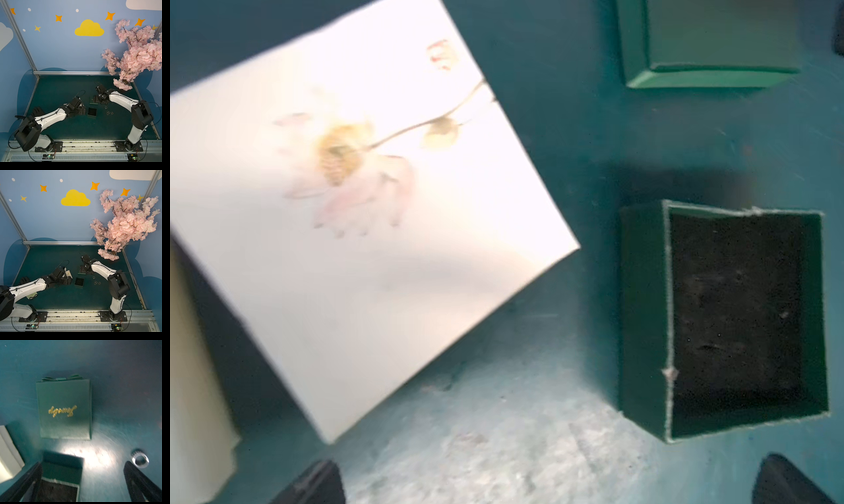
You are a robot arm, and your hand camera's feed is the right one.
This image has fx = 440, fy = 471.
How wide must the gripper open to fit around the lift-off lid box at pixel 643,321, in centimeters? No need to be exact.
About 9 centimeters across.
depth from camera for the lift-off lid box at pixel 643,321
I need it in centimeters. No need to be exact.
Around 17 centimeters.
